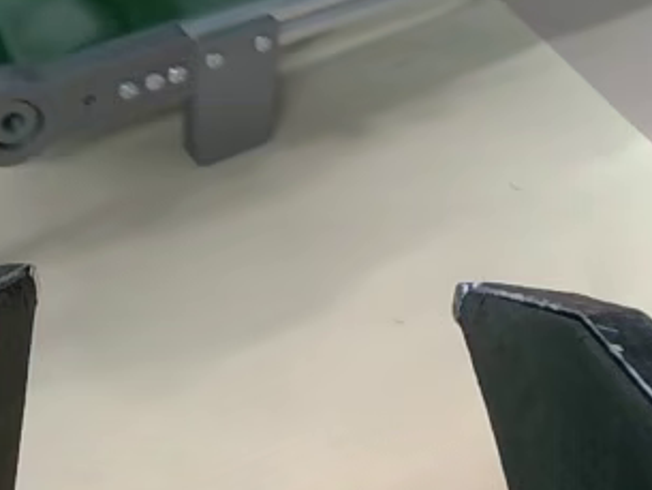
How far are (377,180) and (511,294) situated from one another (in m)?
0.277

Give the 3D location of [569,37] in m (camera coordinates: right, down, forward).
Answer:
(0.121, -0.105, 0.452)

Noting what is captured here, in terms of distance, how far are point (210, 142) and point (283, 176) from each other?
0.036 meters

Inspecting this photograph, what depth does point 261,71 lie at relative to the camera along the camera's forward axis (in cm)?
33.8

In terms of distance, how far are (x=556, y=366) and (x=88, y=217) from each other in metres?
0.282

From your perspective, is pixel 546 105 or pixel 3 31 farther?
pixel 546 105

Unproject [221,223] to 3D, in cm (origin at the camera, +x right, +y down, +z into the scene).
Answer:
(-4.3, -0.9, 34.4)

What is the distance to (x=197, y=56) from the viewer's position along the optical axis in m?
0.313

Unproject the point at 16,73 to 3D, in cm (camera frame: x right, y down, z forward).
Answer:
(-10.5, -5.8, 27.5)

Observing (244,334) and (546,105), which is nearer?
(244,334)

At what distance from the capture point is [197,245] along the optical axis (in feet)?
1.101

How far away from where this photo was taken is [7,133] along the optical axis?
11.11 inches

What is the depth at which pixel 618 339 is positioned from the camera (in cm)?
7.9

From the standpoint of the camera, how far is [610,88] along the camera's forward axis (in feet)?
1.415

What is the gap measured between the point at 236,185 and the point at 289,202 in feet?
0.078

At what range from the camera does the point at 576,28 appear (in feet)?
1.499

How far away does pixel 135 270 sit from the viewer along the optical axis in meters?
0.323

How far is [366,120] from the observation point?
15.48 inches

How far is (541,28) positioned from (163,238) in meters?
0.235

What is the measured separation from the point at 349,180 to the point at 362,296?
63 millimetres
